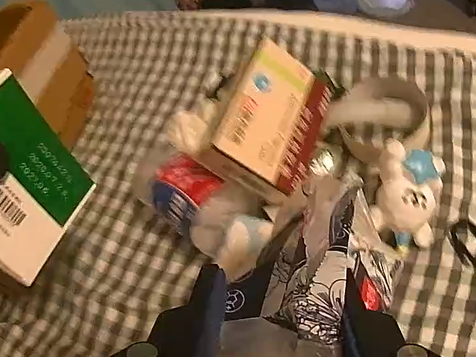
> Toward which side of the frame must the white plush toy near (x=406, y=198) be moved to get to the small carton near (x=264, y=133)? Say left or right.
Left.
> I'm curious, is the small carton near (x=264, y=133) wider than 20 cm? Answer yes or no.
No.
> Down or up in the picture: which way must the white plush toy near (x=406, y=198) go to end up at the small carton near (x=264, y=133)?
Up.
